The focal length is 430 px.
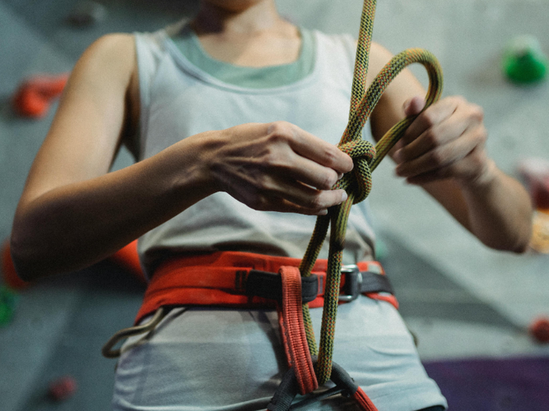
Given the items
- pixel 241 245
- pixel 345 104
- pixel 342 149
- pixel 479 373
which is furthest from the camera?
pixel 479 373

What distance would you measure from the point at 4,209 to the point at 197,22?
75 cm

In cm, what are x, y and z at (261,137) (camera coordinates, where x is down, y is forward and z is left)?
(-5, 32, 1)

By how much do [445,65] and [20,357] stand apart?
129 cm

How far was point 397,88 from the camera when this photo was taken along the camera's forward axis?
60 cm

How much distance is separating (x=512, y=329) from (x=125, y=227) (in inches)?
39.5

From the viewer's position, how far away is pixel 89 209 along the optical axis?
387 millimetres

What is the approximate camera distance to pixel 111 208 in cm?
38

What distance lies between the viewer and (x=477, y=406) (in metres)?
0.95

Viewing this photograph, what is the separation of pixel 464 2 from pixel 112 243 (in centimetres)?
116

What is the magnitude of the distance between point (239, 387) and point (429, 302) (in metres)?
0.79

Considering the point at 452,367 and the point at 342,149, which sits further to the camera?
the point at 452,367

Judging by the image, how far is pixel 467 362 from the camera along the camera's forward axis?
1011 millimetres

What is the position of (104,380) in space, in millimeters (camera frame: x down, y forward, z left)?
(409, 1022, 396)

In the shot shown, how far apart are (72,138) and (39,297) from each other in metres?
0.73

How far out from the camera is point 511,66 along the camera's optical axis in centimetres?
111

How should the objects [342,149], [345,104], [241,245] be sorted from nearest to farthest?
[342,149] → [241,245] → [345,104]

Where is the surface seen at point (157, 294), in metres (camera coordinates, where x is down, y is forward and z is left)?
(0.09, 0.46, 0.12)

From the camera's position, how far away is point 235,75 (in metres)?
0.55

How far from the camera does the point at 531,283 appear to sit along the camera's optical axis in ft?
3.43

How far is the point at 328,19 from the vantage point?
1.16 m

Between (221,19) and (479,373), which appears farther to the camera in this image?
(479,373)

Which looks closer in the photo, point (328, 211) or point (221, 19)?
point (328, 211)
